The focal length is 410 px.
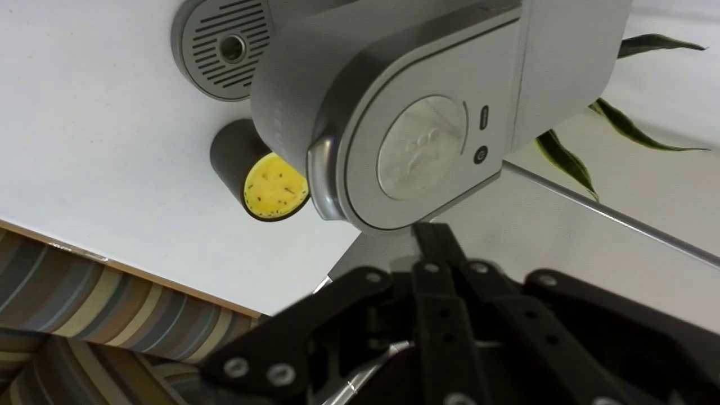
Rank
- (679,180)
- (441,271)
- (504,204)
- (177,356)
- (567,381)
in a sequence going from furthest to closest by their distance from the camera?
(504,204), (679,180), (177,356), (441,271), (567,381)

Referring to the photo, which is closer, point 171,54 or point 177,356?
point 171,54

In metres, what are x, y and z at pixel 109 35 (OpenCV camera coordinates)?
(-0.229, -0.155, 0.378)

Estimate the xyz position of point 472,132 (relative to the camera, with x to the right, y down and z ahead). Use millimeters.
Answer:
(70, -45, 256)

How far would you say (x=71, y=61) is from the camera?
370mm

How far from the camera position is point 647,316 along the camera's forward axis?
10.4 cm

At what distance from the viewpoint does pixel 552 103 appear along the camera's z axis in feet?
1.04

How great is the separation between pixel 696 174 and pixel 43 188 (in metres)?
1.15

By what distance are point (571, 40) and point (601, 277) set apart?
0.79 metres

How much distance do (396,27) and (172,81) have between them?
0.31 meters

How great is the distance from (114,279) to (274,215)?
0.843 feet

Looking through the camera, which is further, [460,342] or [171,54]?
[171,54]

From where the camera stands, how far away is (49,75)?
36.5 cm

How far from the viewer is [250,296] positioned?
63.6 cm

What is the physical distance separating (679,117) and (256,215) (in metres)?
0.92

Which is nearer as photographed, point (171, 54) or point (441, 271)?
point (441, 271)

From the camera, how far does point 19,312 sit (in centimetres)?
48.2

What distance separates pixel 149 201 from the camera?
47.3cm

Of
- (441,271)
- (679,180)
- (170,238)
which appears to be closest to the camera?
(441,271)

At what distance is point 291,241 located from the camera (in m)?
0.64

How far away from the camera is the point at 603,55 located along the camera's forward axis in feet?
1.09

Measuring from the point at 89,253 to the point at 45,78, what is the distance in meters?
0.20

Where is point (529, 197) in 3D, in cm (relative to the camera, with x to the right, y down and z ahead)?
(43.7, -1.7, 106.5)
